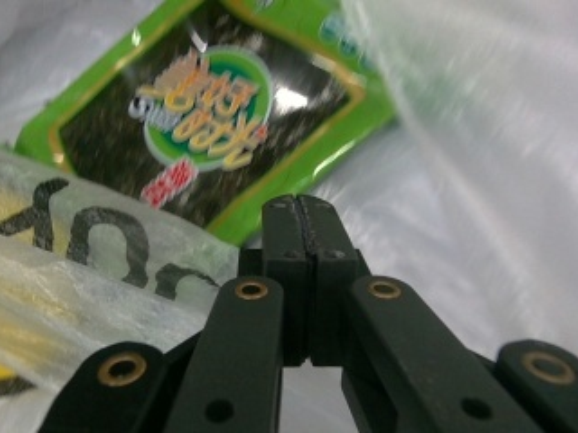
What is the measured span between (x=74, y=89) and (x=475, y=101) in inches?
6.10

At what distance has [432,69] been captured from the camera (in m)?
0.144

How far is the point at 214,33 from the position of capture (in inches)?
5.96

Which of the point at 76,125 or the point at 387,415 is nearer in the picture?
the point at 387,415

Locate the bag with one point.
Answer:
[26,262]

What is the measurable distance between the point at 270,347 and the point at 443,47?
133 mm

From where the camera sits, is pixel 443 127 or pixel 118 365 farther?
pixel 443 127

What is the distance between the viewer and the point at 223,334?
6.0 cm

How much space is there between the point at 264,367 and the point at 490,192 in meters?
0.102

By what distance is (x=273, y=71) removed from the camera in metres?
0.140

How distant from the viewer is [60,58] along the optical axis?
19.0cm

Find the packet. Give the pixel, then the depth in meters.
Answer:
(206, 118), 0.142 meters

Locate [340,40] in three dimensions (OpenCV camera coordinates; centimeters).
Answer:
(1.7, -6.0, 13.5)

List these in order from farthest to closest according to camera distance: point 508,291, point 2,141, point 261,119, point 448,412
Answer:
point 2,141 > point 261,119 > point 508,291 > point 448,412

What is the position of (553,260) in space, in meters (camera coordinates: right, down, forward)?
(0.076, 0.013, 0.116)

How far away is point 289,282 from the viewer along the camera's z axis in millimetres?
79

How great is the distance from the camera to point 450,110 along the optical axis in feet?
0.451

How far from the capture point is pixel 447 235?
12.3cm

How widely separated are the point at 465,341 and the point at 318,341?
0.053 metres
